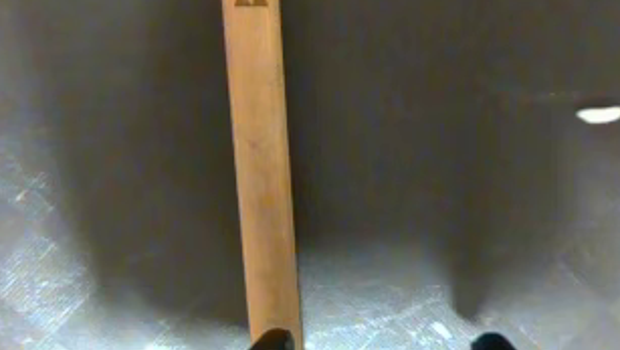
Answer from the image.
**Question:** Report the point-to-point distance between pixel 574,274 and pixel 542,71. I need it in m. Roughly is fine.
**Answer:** approx 0.03m

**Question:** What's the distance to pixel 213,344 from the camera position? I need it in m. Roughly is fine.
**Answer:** About 0.11m from the camera.

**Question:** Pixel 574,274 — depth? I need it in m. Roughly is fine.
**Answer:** Roughly 0.10m.

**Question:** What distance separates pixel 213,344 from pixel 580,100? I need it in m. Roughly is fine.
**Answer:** Around 0.07m.

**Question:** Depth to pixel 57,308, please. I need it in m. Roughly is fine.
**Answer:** I'd estimate 0.10m.

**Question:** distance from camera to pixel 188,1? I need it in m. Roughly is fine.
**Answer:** That's 0.09m.

